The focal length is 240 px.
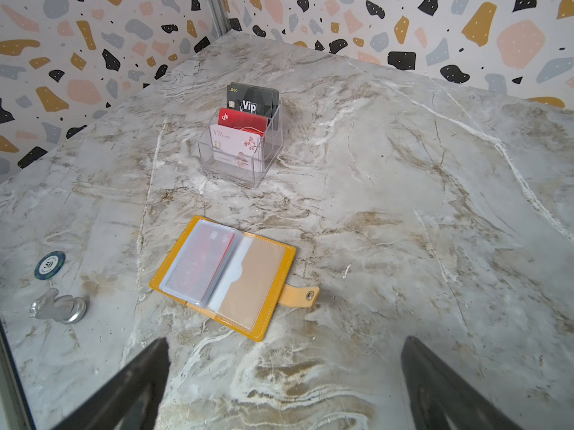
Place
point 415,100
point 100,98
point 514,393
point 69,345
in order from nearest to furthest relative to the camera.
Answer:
point 514,393
point 69,345
point 415,100
point 100,98

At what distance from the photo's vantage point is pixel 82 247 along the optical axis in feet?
1.155

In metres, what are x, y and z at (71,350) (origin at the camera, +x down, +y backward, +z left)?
(0.145, -0.276, 0.246)

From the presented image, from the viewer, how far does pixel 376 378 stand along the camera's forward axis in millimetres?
224

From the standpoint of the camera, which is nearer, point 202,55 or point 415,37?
point 415,37

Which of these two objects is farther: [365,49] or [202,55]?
[202,55]

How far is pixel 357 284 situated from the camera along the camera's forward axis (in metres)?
0.270

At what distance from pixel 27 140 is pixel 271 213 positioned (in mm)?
586

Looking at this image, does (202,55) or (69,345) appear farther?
(202,55)

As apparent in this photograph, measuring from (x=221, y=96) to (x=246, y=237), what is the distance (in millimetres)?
340

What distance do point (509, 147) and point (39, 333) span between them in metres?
0.650

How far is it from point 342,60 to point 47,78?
62.2 cm

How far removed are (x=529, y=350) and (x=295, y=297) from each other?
0.215 metres

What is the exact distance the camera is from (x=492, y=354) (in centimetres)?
22.1

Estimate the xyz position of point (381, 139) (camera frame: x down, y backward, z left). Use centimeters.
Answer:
(-11.2, -38.1, -14.8)

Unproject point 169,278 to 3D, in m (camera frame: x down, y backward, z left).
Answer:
(0.071, -0.291, 0.141)

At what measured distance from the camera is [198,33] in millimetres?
685

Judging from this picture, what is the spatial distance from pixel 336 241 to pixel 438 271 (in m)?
0.113

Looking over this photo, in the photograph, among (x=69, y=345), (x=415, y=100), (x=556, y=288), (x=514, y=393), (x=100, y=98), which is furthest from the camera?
(x=100, y=98)

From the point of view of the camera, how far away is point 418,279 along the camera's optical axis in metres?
0.263

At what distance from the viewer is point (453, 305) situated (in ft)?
0.806

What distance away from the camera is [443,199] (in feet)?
1.016

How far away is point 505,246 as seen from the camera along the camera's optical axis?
0.881 feet
